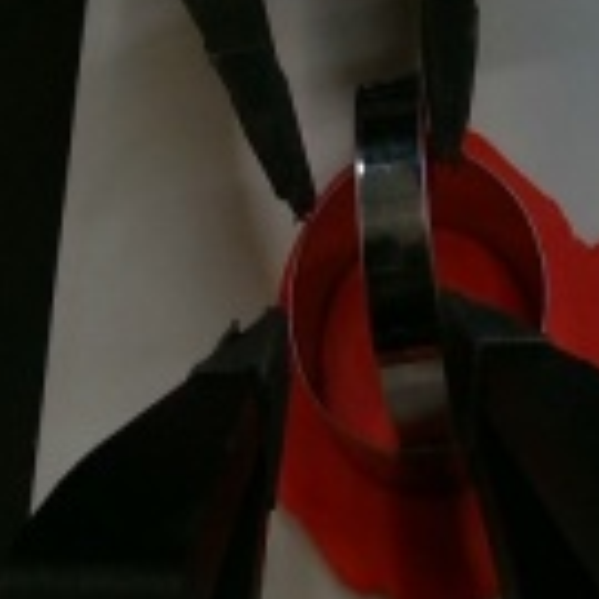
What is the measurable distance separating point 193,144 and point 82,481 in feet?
0.54

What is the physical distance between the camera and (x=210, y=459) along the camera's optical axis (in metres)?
0.09

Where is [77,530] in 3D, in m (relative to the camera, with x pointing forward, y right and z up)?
(0.078, -0.024, -0.019)

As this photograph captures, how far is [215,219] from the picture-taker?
229 millimetres

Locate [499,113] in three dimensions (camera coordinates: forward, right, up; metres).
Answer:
(0.213, 0.062, 0.044)

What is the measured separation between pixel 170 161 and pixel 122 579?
180 mm

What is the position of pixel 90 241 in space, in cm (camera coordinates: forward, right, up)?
(24.0, -7.1, 1.5)

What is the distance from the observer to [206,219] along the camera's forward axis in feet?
0.75

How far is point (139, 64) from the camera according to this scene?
10.29 inches

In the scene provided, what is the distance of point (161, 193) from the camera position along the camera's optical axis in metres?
0.24

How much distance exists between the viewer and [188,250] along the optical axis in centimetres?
22.7

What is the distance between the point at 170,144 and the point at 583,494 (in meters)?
0.19

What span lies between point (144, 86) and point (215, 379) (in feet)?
0.54

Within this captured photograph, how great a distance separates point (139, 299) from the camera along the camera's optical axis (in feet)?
0.74

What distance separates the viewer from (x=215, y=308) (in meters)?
0.22

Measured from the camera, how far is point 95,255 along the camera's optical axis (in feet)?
0.78

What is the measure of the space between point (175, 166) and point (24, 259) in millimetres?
58

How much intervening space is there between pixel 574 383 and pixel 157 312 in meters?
0.15

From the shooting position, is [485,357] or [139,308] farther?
[139,308]
